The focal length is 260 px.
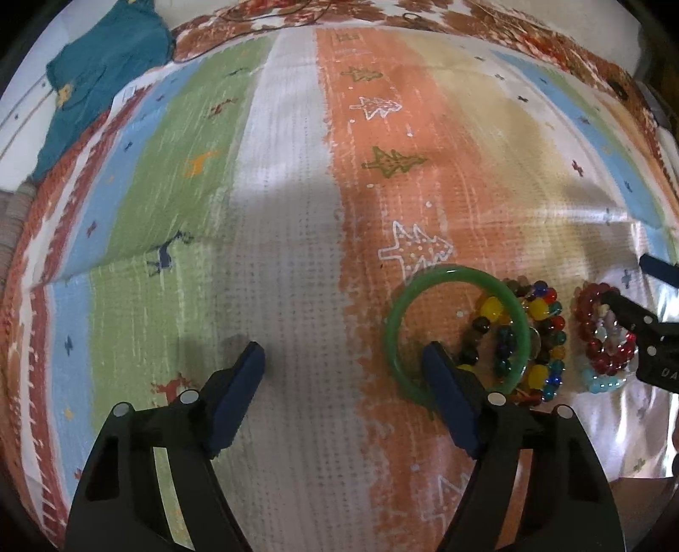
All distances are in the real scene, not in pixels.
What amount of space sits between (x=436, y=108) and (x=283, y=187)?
15.0cm

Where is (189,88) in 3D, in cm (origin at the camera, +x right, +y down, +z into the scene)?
(-19.5, -24.3, 22.0)

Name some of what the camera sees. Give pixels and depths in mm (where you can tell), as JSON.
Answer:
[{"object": "teal cloth", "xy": [106, 81]}, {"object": "woven mat", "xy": [297, 263], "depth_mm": 130}]

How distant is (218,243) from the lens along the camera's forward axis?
13.2 cm

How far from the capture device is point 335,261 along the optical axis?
13.2 centimetres

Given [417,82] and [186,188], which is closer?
[186,188]

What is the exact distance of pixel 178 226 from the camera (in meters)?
0.138

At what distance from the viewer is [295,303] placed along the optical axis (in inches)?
4.86

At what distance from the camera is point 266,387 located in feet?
0.356

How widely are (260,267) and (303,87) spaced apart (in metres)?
0.180

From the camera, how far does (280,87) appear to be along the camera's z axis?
192mm

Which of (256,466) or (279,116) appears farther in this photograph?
(279,116)

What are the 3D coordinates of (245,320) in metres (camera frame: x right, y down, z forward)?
(-0.048, 0.019, 0.119)

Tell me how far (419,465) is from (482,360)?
60mm

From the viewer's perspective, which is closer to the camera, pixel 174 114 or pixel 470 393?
pixel 470 393

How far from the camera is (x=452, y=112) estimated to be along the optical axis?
0.581ft

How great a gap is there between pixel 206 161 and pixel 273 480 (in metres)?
0.205

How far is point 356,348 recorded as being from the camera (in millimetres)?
117
